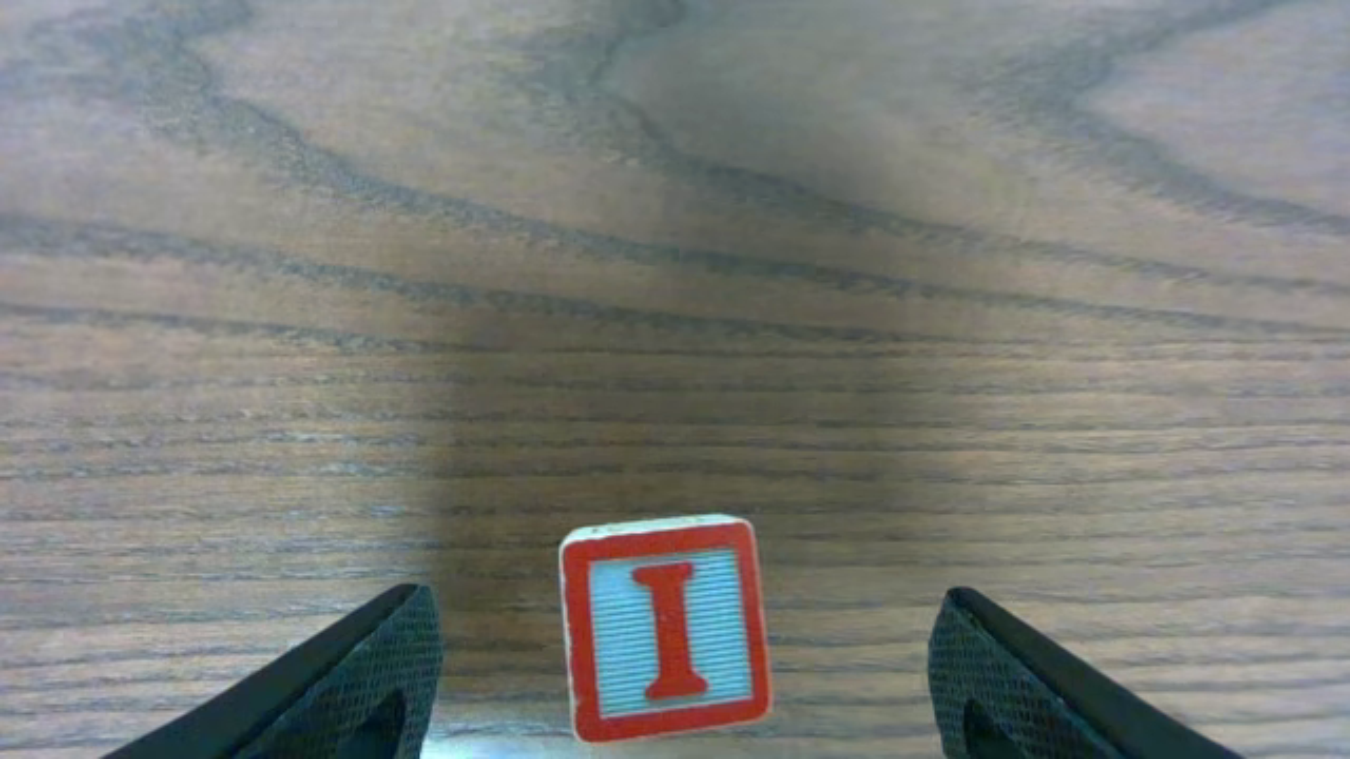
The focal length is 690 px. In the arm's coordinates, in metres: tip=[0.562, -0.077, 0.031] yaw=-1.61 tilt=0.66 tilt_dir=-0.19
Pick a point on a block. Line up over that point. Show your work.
Block: at (663, 608)
Where the gripper would land: (670, 617)
Offset right in the picture ≈ -0.001 m
Offset up in the picture ≈ 0.002 m
Picture right, in the arm's axes = (cos(yaw), sin(yaw)) = (cos(-1.61), sin(-1.61)) = (-0.039, -0.999)
Picture up, in the arm's axes = (-sin(yaw), cos(yaw)) = (0.999, -0.039)
Move = offset right × picture right + offset up × picture up = -0.001 × (-0.039, -0.999) + 0.002 × (0.999, -0.039) = (0.002, 0.001) m
New position = tip + move = (0.562, -0.077) + (0.002, 0.001) = (0.564, -0.076) m
Length of the move = √(0.002² + 0.001²) = 0.002 m
Already lined up (within 0.02 m)? 0.002 < 0.02, so yes
